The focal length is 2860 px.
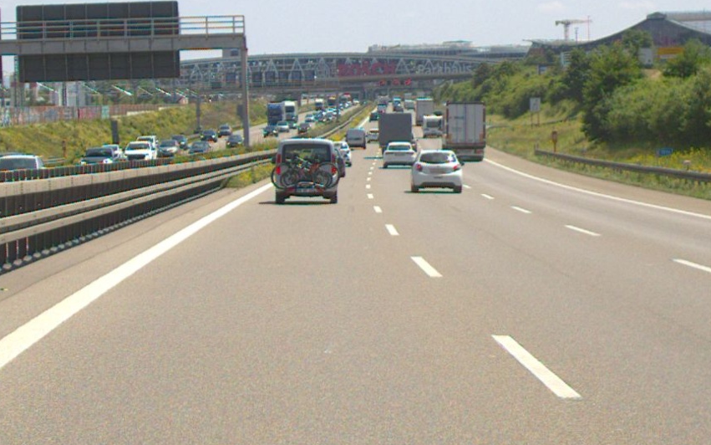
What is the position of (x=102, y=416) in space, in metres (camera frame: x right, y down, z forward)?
(-1.44, 1.09, 16.24)

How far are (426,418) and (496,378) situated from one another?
2.91m

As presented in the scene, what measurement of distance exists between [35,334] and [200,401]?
613 cm

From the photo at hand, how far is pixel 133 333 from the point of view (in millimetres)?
23302

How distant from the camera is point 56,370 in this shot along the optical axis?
1918 cm

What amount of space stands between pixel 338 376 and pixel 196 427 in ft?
12.6

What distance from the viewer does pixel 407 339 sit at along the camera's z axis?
23.0 m

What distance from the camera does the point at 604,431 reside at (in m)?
15.7

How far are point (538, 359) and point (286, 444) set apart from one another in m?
6.50

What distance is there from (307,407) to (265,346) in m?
5.04

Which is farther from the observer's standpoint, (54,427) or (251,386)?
(251,386)

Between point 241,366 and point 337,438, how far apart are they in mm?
5007

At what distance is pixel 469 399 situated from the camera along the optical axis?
17.7 metres

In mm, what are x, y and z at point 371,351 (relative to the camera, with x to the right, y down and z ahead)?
(121, 960, 21472)

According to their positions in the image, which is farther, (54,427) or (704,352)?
(704,352)

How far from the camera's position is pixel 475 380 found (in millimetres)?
18841

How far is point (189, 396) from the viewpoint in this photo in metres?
17.6

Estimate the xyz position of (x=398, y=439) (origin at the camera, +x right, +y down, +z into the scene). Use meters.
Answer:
(0.23, 1.14, 15.15)

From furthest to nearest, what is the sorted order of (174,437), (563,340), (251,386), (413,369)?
(563,340), (413,369), (251,386), (174,437)

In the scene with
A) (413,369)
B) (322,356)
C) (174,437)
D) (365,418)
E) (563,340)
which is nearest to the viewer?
(174,437)

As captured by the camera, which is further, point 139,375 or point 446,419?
point 139,375

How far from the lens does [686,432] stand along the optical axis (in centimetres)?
1565

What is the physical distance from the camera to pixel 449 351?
21480mm
